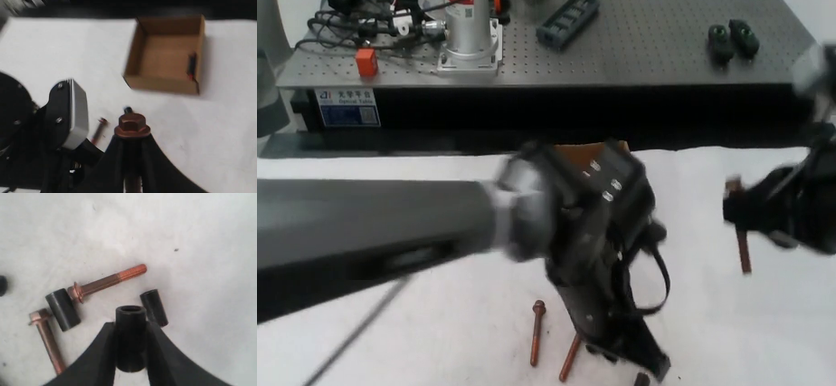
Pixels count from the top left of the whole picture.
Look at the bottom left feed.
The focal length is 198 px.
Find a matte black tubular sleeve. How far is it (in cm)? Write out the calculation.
Pixel: (130, 317)
Opposite edges: (130, 305), (130, 371)
Size in pixels = 371 - 305 = 66 px
Actual size: about 3.6 cm
Depth = focal length * actual size / size in pixels = 198 * 3.6 / 66 = 10.8 cm
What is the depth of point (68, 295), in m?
0.170
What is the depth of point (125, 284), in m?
0.186
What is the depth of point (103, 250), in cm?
18.3
